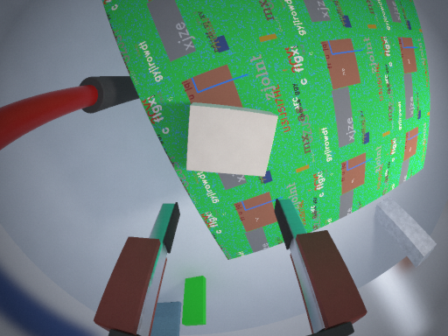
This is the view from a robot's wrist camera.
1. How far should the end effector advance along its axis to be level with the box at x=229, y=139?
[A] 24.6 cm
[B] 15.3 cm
[A]
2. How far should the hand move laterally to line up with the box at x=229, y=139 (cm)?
1.1 cm right
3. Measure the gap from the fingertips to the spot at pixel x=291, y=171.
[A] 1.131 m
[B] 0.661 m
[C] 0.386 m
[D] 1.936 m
[C]
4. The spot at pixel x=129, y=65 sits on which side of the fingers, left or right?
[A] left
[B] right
[A]
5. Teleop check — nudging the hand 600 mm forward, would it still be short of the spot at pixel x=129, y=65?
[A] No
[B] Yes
[A]
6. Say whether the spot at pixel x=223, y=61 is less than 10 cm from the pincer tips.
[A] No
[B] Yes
[A]
